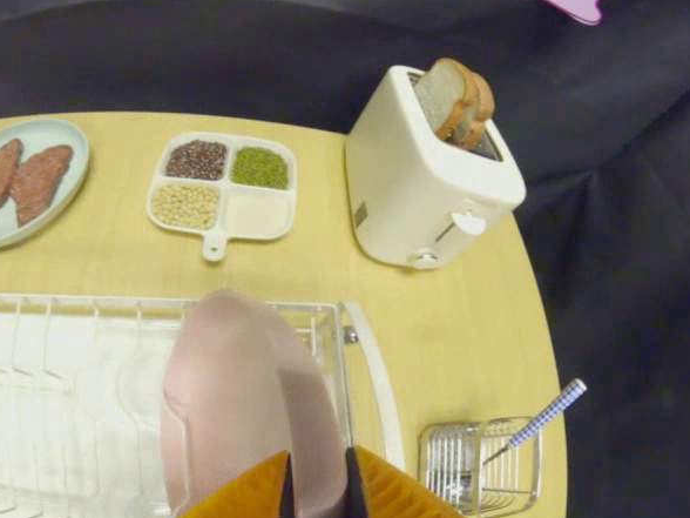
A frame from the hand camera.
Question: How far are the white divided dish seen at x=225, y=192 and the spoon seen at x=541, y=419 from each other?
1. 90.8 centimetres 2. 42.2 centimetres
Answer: 2

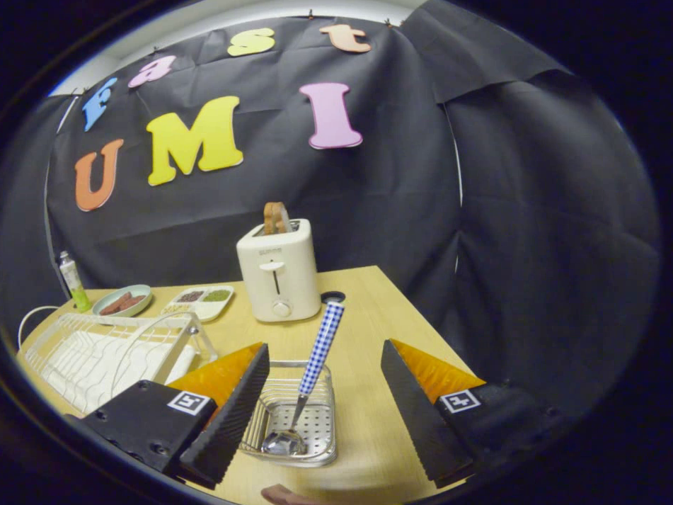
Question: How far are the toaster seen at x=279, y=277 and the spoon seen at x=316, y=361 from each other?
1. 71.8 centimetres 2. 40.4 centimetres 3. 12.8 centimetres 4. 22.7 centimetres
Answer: 4

